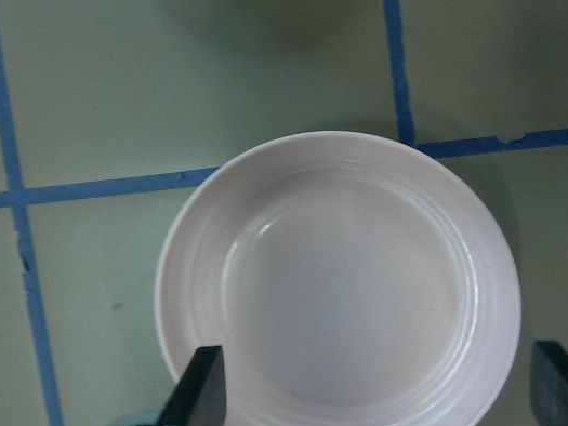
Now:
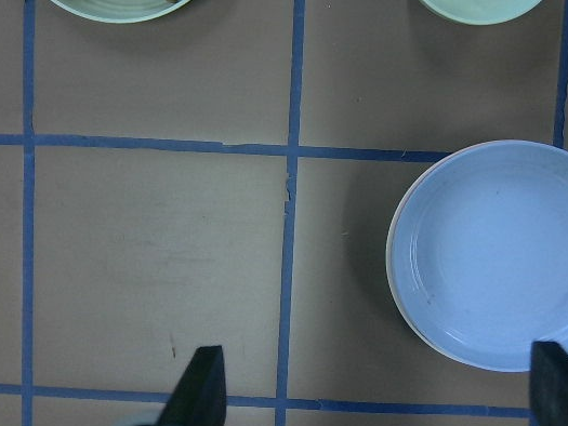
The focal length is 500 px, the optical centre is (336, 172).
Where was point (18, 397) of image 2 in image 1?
out of view
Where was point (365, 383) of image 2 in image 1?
out of view
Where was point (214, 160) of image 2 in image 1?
out of view
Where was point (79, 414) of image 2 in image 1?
out of view
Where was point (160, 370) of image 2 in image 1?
out of view
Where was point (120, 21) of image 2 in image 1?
out of view
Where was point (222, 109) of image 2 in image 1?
out of view
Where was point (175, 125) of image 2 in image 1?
out of view
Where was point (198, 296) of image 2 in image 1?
out of view
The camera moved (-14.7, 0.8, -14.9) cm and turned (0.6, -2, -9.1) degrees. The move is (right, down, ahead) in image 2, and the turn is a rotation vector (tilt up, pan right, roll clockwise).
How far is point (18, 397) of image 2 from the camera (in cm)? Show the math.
Match in image 1: out of view, so can't triangulate
Depth ≈ 48.2 cm
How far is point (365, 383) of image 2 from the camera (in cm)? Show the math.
Match in image 1: out of view, so can't triangulate
Depth ≈ 48.0 cm
